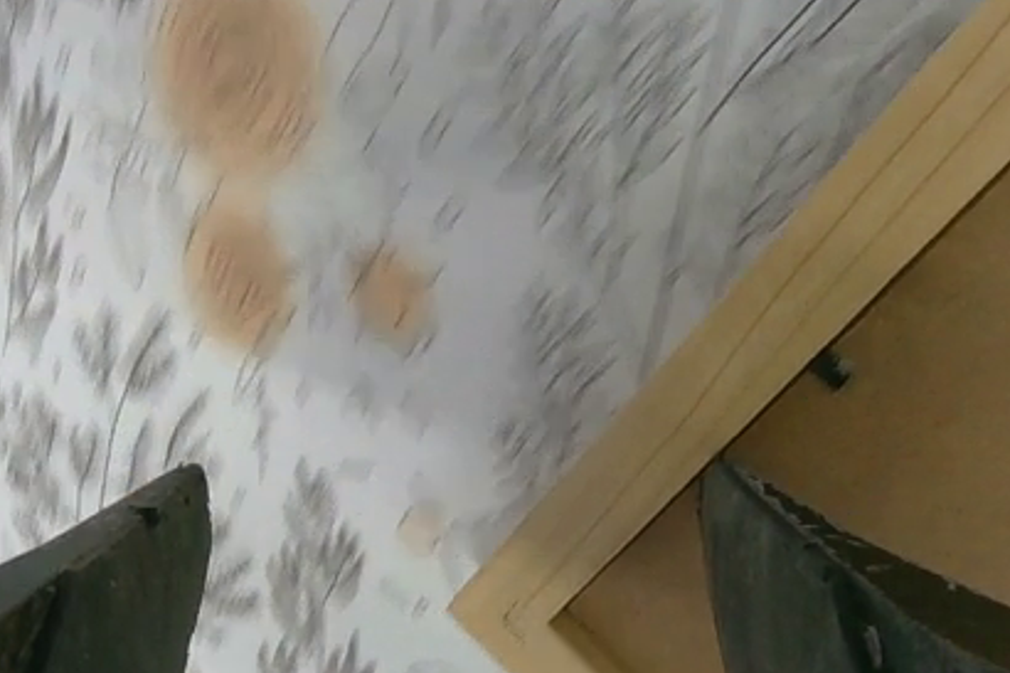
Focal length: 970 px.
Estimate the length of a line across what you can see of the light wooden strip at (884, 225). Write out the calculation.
Real size ≈ 1.5 cm
Endpoints: (829, 175), (915, 253)
Size in pixels = √((915 - 829)² + (253 - 175)²) = 116 px
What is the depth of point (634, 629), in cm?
16.9
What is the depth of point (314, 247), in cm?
18.8
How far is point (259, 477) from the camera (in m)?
0.215
